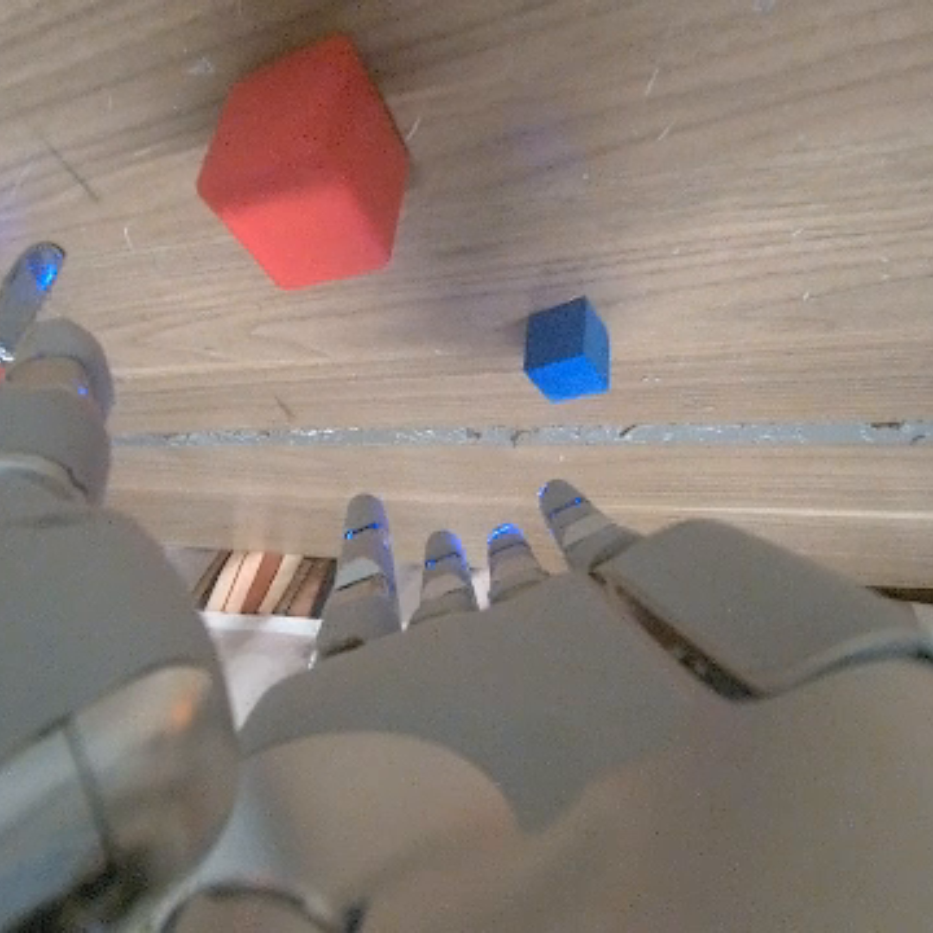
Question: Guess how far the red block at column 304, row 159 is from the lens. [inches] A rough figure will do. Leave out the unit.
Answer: 5

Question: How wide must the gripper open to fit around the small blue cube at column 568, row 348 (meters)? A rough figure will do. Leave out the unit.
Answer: 0.03

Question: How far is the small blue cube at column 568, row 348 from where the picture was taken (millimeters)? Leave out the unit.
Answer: 215

